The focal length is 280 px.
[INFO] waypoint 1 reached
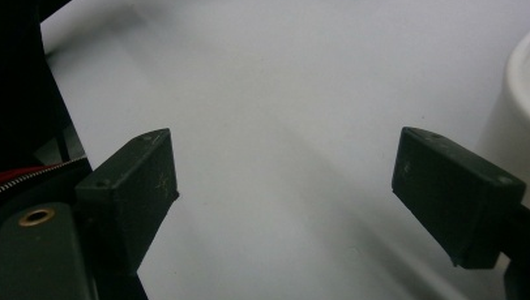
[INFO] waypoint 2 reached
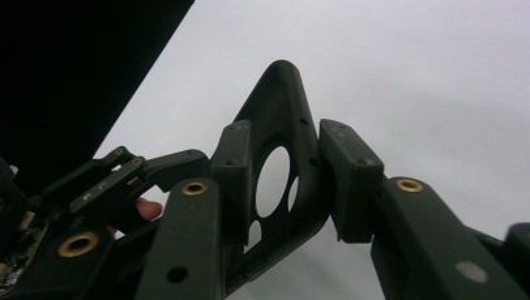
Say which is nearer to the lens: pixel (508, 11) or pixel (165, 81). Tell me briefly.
Pixel (508, 11), it seems.
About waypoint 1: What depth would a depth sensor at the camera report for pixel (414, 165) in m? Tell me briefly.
0.087 m.
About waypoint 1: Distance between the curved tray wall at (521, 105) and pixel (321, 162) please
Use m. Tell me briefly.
Around 0.109 m, point to point.
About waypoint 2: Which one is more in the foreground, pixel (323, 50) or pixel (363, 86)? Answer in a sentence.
Pixel (363, 86) is nearer.
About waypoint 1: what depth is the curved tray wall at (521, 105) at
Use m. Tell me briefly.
Approximately 0.066 m.
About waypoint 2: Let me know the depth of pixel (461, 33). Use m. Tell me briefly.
Somewhere near 0.194 m.
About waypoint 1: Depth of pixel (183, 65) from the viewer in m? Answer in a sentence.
The depth is 0.269 m.
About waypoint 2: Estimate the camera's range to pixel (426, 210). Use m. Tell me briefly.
0.063 m or so.
